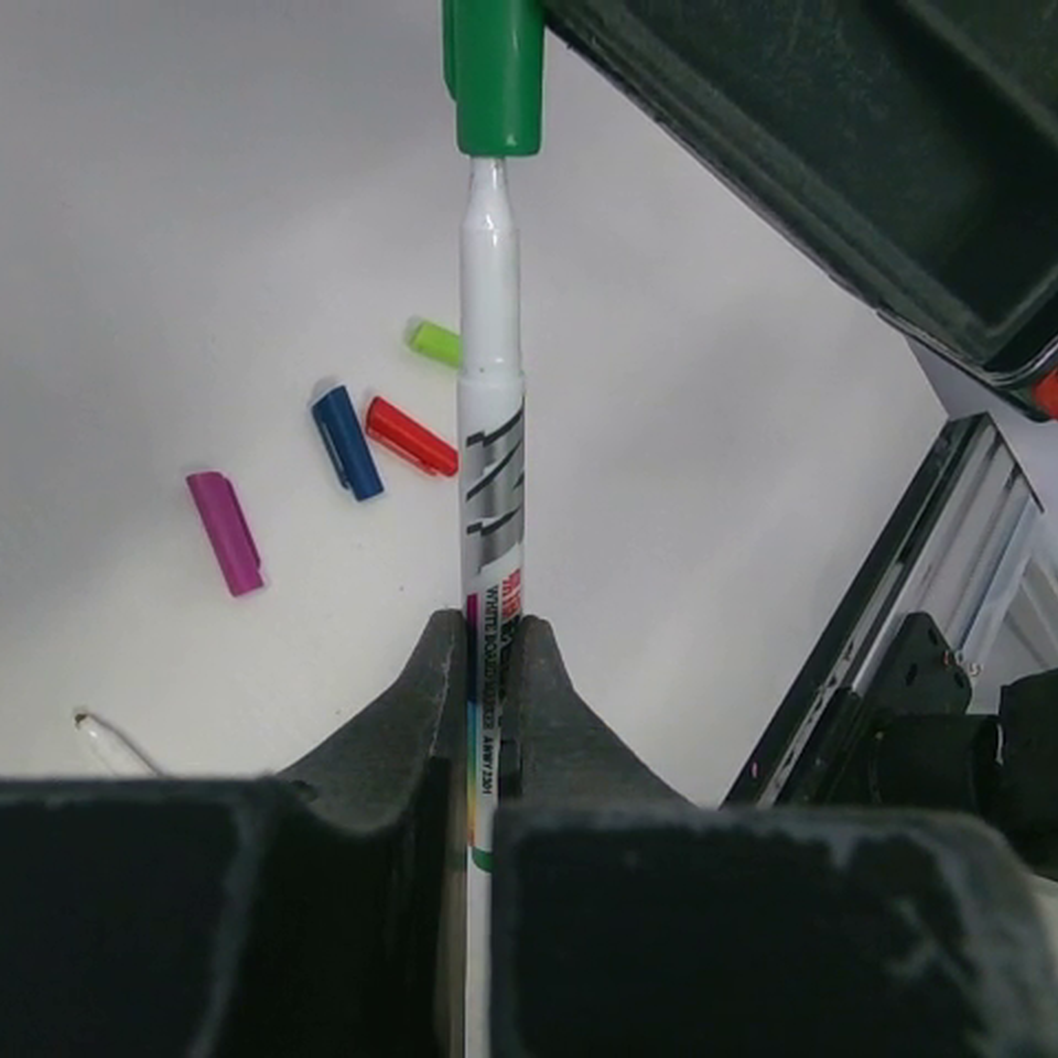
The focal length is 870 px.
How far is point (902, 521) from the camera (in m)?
0.53
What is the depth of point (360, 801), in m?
0.07
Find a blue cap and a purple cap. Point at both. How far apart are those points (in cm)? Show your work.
Blue cap: pixel (333, 413), depth ~ 31.0 cm
Purple cap: pixel (212, 490), depth ~ 28.0 cm
Gap in the image plane ~ 4.4 cm
Depth gap = 31.0 - 28.0 = 3.0 cm
Total distance = sqrt(gap in the image plane**2 + depth gap**2) = sqrt(4.4**2 + 3.0**2) = 5.3 cm
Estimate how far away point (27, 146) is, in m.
0.27
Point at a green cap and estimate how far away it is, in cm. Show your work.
Position in the image: (490, 34)
Edge pixels: (446, 78), (541, 78)
Apparent span = 541 - 446 = 95 px
True span ~ 1.2 cm
Distance from the camera = focal length * true span / apparent span = 870 * 1.2 / 95 = 11.0 cm
